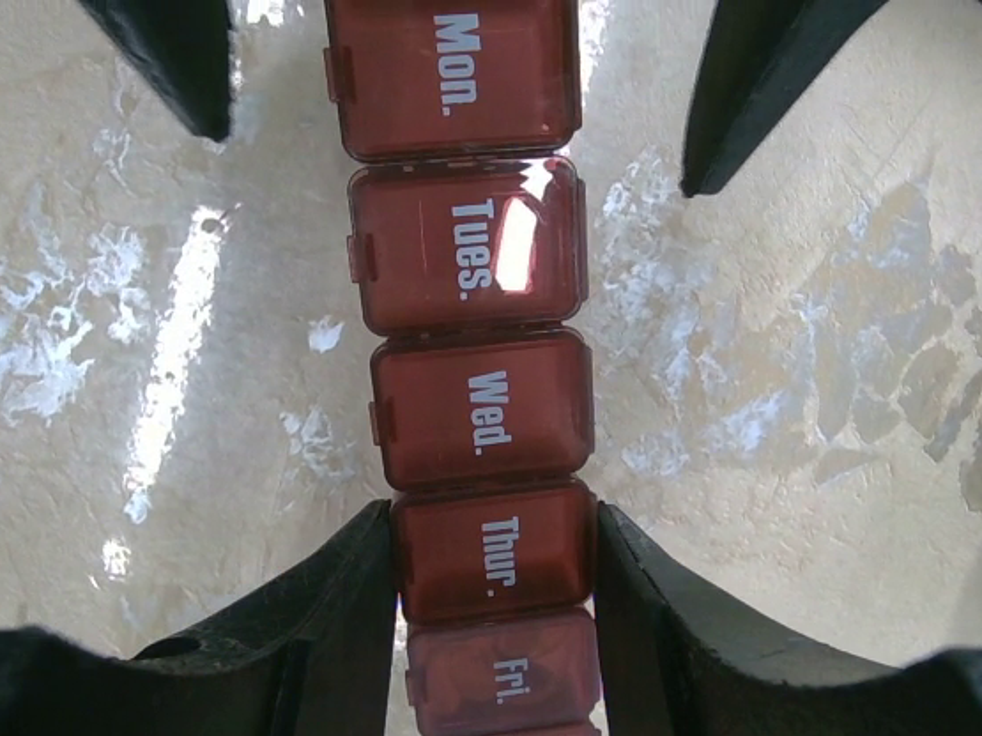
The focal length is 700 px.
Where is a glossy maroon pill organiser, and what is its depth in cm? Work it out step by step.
Position in the image: (467, 246)
Endpoints: (349, 253), (582, 240)
Apparent span = sqrt((582 - 349)**2 + (253 - 240)**2) = 233 px
True span ~ 4.0 cm
Distance = focal length * true span / apparent span = 700 * 4.0 / 233 = 12.0 cm
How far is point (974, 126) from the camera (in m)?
0.22
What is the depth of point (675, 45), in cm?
19.6
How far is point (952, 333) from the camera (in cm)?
22.7
